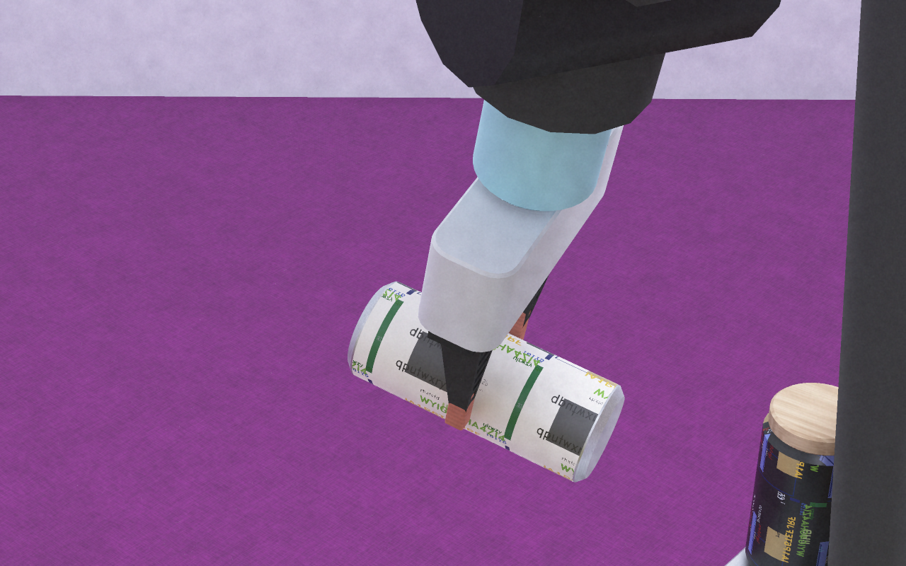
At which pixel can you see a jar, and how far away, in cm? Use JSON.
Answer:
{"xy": [794, 479], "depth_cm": 116.0}

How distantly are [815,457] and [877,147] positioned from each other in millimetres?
754

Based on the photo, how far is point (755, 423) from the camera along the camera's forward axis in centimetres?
259.5

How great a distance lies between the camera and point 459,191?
324.8 cm

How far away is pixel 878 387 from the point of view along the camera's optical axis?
448 mm

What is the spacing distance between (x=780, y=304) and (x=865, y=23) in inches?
99.33

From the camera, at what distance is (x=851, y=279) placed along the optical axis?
0.455m

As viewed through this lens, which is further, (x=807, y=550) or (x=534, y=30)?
(x=807, y=550)

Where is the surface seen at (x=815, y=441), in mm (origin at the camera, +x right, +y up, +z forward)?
(256, -111, 1140)

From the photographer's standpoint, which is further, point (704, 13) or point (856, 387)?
point (704, 13)

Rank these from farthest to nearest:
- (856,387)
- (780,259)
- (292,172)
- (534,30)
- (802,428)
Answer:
1. (292,172)
2. (780,259)
3. (802,428)
4. (534,30)
5. (856,387)

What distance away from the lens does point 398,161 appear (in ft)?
11.008

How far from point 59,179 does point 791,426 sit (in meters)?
2.378

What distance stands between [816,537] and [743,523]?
122.7cm

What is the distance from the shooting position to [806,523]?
1175 mm

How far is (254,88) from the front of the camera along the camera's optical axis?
11.822 feet

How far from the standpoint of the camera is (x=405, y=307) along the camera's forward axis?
808mm

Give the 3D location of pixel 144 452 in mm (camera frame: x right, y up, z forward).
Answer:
(-479, -263, 2509)
